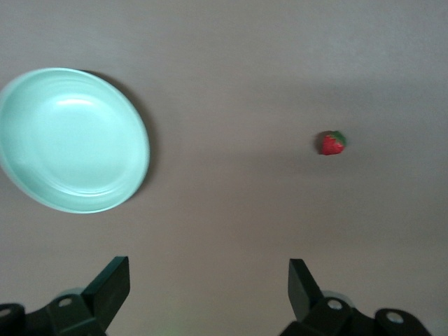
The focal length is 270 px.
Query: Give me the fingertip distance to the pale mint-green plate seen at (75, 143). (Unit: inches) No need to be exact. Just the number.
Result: 12
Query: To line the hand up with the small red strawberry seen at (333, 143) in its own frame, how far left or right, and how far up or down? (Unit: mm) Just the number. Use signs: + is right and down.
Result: [+155, -81]
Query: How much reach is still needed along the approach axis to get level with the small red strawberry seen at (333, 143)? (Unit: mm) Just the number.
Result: 210
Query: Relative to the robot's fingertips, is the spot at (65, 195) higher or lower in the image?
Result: higher
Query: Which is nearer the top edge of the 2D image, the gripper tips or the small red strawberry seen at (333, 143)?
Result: the small red strawberry seen at (333, 143)
